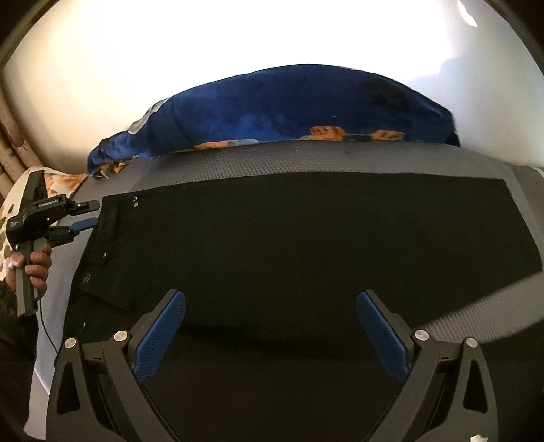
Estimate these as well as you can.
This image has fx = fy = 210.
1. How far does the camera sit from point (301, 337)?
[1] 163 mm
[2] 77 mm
[1] 163 mm
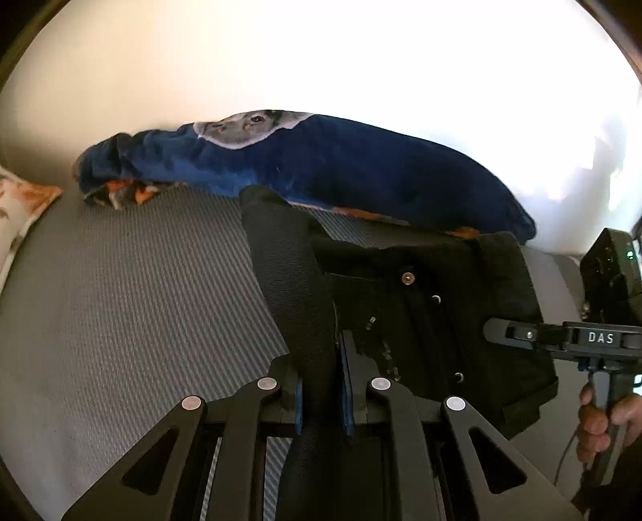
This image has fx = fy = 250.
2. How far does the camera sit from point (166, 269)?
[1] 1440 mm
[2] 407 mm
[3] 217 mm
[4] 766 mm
[3] 217 mm
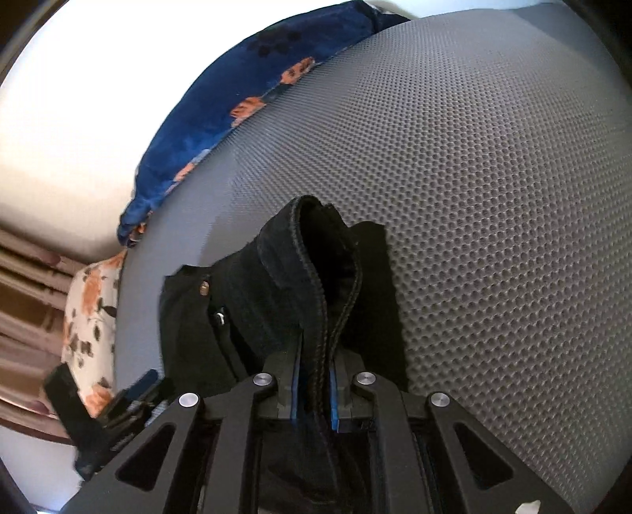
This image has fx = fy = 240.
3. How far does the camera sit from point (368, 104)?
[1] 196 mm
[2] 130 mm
[1] 196 mm
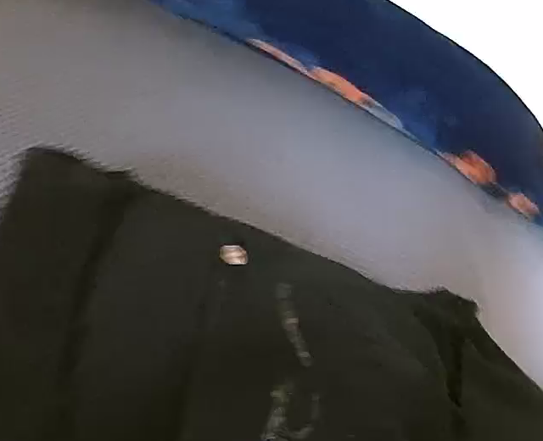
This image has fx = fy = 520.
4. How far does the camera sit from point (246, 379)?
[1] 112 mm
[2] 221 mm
[2] 221 mm
